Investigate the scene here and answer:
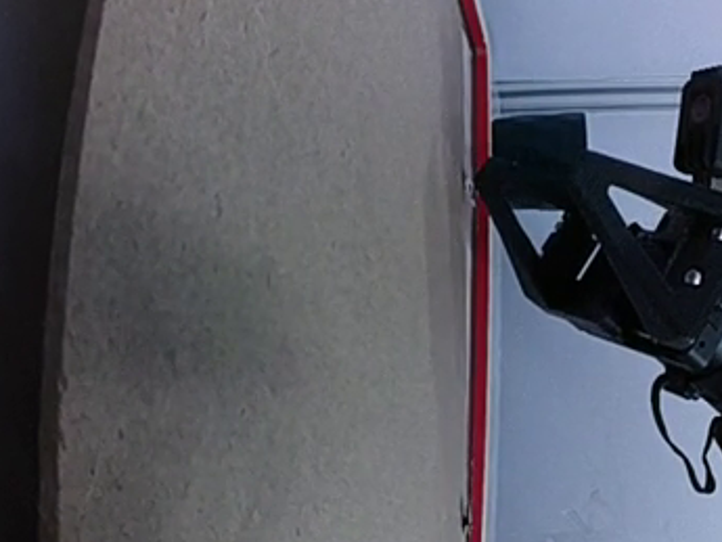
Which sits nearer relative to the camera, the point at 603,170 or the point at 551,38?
the point at 603,170

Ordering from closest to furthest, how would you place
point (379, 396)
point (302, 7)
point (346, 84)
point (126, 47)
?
1. point (126, 47)
2. point (302, 7)
3. point (346, 84)
4. point (379, 396)

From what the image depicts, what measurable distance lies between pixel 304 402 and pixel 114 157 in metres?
0.067

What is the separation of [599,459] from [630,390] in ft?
0.266

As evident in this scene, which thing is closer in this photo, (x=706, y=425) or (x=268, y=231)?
(x=268, y=231)

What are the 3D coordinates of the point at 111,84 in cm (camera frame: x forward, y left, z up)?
(7.2, 2.6, 1.9)

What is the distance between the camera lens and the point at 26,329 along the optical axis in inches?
3.42

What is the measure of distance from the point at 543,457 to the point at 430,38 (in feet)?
1.927

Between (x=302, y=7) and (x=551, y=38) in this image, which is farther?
(x=551, y=38)

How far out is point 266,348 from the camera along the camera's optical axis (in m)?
0.112

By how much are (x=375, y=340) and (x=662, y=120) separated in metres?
0.738

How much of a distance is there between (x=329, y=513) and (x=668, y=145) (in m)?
0.772

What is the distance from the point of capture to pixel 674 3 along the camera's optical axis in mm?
609

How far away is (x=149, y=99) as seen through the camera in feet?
0.261

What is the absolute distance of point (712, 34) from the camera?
25.99 inches

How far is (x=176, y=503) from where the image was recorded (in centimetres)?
8.2

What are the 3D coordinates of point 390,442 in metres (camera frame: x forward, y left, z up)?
(0.193, -0.008, -0.046)

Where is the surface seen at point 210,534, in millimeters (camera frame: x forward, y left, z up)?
(90, 19, -34)

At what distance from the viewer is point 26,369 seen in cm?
8.6

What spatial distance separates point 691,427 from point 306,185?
0.715 metres

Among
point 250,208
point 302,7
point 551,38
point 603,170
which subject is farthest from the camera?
point 551,38

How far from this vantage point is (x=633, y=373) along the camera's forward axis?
2.462 feet

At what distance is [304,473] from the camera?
127 millimetres
